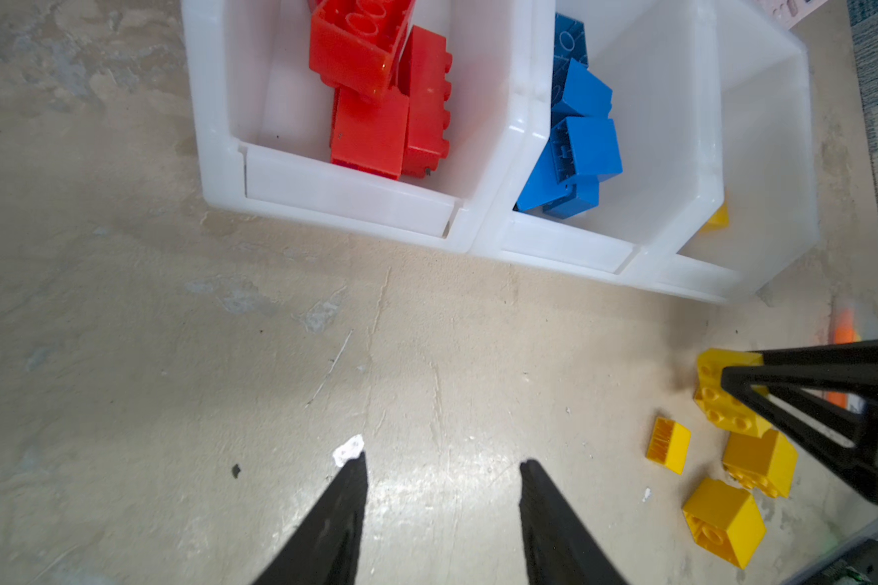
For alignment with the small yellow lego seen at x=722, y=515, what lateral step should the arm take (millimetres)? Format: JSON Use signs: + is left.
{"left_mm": -208}
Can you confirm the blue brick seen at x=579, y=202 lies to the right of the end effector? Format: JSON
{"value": true}
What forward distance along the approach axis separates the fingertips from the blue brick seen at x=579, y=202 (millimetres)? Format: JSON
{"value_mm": 150}
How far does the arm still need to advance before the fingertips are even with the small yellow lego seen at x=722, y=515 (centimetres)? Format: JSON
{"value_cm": 8.7}
